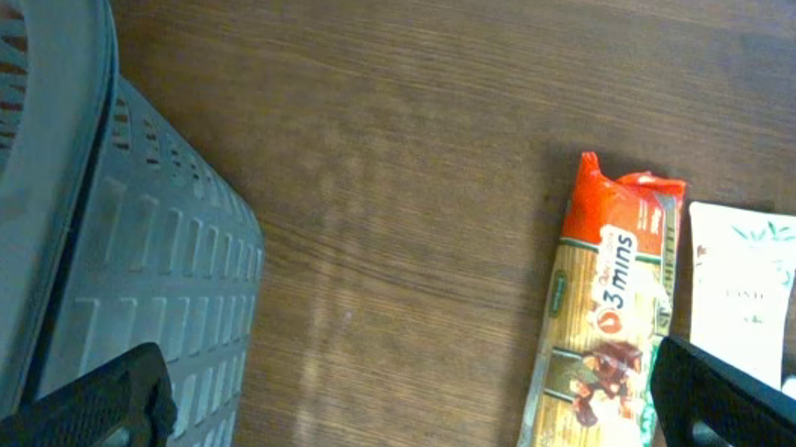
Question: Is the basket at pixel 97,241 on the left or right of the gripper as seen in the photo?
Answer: left

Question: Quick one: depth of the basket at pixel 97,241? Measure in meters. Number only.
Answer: 0.148

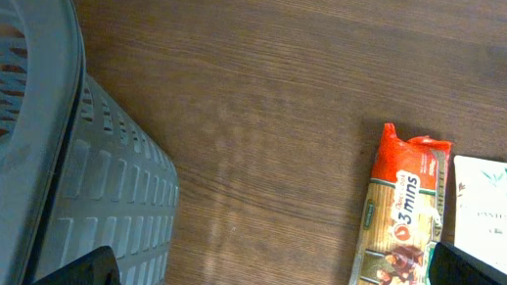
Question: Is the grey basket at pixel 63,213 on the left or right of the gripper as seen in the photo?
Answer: left

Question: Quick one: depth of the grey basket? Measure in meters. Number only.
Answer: 0.144

